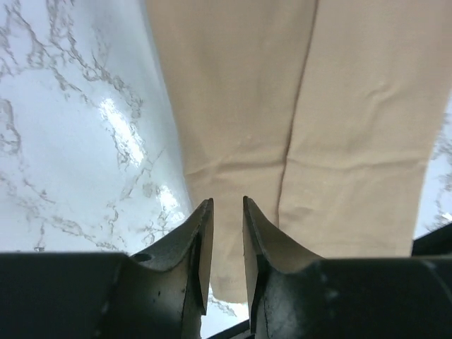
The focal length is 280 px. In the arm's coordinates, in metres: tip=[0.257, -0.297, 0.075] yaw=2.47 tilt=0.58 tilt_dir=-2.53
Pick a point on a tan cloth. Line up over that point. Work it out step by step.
Tan cloth: at (364, 113)
Where the gripper would land: (212, 169)
Gap right in the picture ~ 0.118 m
Gap up in the picture ~ 0.039 m
Picture right, in the arm's axes = (cos(yaw), sin(yaw)) = (cos(2.47), sin(2.47)) = (-0.783, 0.622)
Picture up, in the arm's axes = (-sin(yaw), cos(yaw)) = (-0.622, -0.783)
Move = gap right * picture right + gap up * picture up = 0.118 * (-0.783, 0.622) + 0.039 * (-0.622, -0.783) = (-0.117, 0.043) m
Goal = tip + move = (0.257, -0.297) + (-0.117, 0.043) = (0.140, -0.254) m
Distance to move = sqrt((-0.117)**2 + 0.043**2) = 0.125 m
Lined up before moving (within 0.02 m)? 0.125 >= 0.02, so no
